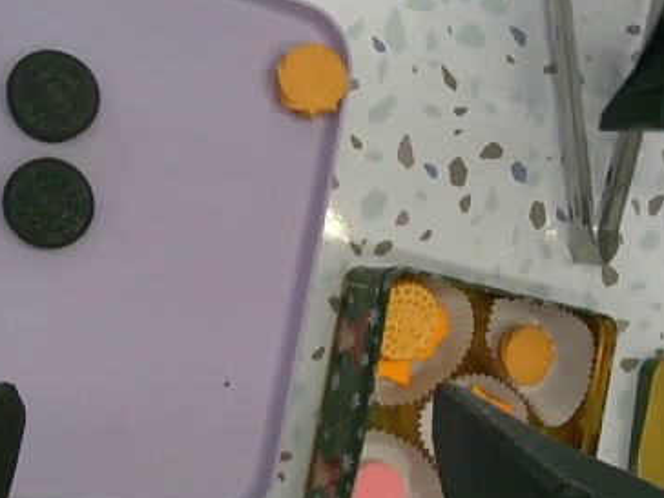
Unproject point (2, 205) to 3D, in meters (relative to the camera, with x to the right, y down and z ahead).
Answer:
(-0.163, -0.022, 0.340)

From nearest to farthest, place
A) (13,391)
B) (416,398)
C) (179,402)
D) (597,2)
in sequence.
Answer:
1. (13,391)
2. (179,402)
3. (416,398)
4. (597,2)

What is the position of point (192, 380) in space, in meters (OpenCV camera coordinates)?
(-0.079, 0.074, 0.392)

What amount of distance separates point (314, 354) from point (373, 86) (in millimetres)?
169

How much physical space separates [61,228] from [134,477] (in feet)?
0.463

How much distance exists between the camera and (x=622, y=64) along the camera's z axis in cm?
53.9

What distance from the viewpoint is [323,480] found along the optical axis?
0.404m

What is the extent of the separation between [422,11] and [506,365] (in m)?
0.232

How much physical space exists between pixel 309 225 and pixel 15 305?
0.560 ft

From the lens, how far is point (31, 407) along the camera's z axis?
0.354 m

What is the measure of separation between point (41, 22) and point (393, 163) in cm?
22.0

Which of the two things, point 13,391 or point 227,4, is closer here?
point 13,391

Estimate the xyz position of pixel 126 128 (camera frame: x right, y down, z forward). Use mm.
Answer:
(-111, -65, 378)

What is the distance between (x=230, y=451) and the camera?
1.318 ft

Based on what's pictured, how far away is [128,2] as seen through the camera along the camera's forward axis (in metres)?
0.379

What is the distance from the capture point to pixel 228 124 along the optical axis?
0.403 metres

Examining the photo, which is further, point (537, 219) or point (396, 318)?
point (537, 219)

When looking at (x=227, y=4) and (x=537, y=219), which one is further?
(x=537, y=219)

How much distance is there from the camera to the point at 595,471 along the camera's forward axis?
9.8 centimetres

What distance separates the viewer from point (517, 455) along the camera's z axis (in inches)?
4.09

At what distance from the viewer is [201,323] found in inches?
15.55

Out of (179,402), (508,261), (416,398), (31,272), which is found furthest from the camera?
(508,261)

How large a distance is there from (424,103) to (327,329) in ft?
0.516
